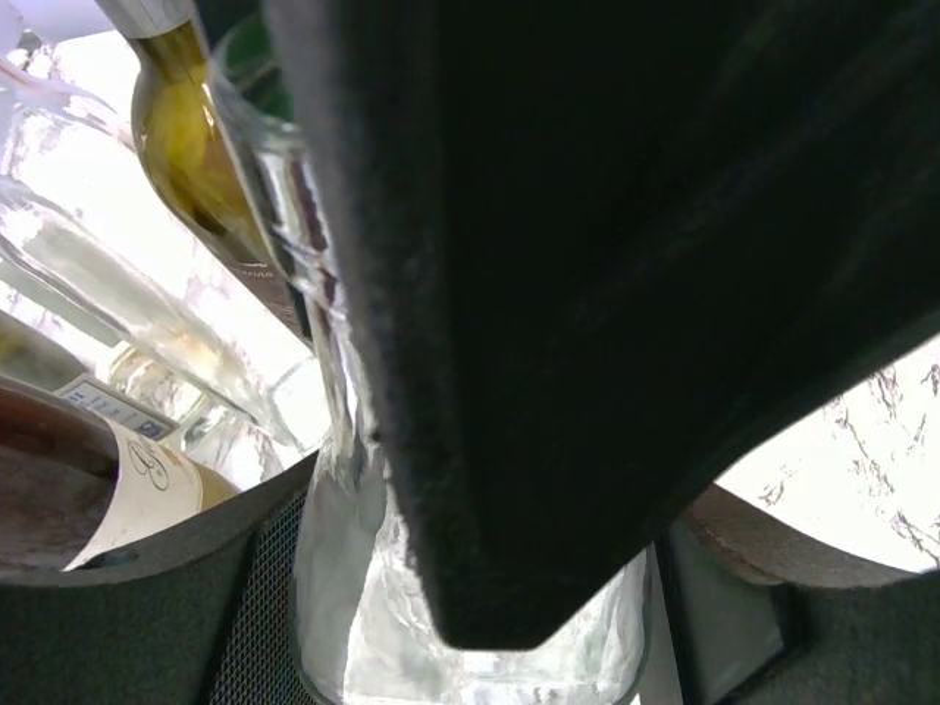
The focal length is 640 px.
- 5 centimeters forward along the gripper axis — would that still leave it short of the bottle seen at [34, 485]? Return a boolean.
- False
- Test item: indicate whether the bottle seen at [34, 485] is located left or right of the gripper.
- Left
